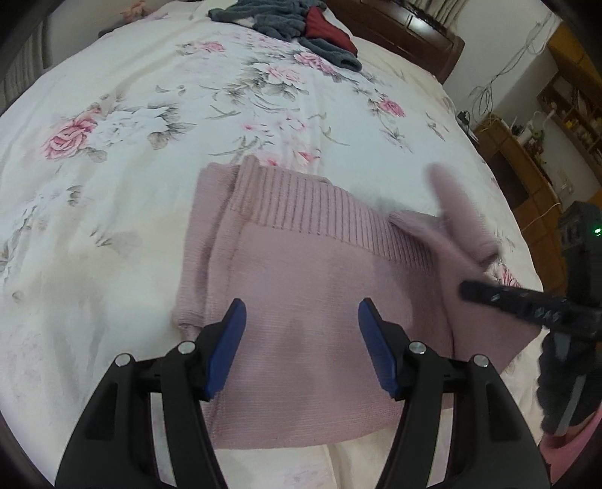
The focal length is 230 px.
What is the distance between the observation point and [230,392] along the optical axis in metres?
0.141

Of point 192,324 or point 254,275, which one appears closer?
point 192,324

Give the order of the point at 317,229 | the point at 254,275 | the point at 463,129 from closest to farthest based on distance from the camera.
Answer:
the point at 254,275
the point at 317,229
the point at 463,129

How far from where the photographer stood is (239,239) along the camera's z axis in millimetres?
202

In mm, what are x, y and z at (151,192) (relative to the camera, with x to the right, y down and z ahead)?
(-147, -55, 187)

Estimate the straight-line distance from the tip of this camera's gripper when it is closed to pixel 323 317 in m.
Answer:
0.075

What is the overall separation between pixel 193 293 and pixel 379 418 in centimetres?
20.1

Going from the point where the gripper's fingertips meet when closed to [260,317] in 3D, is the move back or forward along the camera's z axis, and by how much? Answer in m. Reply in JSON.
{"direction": "forward", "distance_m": 0.048}

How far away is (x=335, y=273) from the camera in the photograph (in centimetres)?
22.1

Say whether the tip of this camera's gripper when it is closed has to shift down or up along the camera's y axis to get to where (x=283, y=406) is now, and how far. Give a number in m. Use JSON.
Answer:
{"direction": "down", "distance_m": 0.087}

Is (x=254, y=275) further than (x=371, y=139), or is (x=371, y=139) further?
(x=371, y=139)

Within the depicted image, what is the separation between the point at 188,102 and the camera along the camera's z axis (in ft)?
0.891

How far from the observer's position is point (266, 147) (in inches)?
11.07

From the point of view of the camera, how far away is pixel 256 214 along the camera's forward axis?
219 millimetres

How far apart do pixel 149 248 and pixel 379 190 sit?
312 millimetres

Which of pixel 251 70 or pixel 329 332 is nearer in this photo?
pixel 329 332

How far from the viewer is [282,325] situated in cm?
18.2

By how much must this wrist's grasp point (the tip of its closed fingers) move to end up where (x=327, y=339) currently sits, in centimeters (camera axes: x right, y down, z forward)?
(2.2, 4.4, 6.0)

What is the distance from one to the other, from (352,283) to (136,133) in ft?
1.039

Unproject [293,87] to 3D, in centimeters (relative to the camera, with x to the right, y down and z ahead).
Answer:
(-1.9, -33.6, 39.7)

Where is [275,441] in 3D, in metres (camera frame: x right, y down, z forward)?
(-0.020, 0.146, 0.130)

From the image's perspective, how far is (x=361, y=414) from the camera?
0.163 metres

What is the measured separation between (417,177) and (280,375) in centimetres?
41.4

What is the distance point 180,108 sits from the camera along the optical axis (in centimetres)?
26.0

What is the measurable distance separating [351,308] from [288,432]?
127 millimetres

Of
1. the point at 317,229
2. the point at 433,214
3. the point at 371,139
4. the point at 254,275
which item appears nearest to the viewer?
the point at 254,275

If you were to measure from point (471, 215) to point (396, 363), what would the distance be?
200 millimetres
